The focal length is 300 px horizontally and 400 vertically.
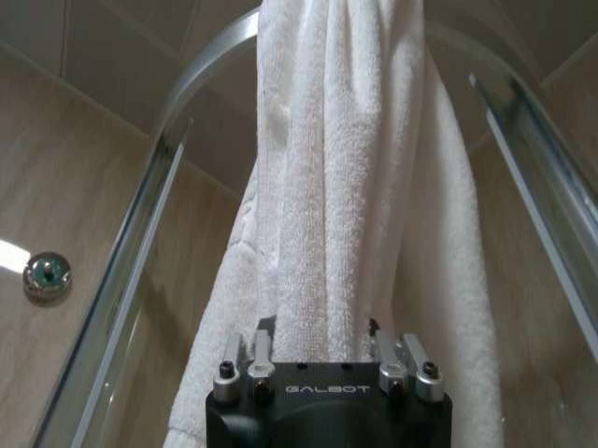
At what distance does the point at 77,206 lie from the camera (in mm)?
846

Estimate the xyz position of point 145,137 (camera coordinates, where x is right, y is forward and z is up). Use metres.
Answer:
(-0.552, 1.067, 0.239)

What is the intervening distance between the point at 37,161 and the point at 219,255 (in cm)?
53.9

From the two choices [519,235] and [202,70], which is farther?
[519,235]

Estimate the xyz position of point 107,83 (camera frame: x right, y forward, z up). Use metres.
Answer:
(-0.617, 0.961, 0.345)

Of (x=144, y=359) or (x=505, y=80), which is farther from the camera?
(x=144, y=359)

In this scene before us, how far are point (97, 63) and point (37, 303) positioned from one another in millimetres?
551

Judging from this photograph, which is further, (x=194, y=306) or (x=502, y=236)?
(x=194, y=306)

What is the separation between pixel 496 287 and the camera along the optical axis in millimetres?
799

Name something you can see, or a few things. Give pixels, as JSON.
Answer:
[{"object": "white towel", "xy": [336, 187]}]

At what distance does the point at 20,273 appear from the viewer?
0.716m

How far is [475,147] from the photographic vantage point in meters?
1.008

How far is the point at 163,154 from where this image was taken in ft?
2.010

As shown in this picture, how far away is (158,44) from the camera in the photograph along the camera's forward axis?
87.9cm

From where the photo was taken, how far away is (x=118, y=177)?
95.5cm

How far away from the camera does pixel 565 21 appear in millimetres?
786

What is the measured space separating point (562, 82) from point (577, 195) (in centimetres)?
67.0

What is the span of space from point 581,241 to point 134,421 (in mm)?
893
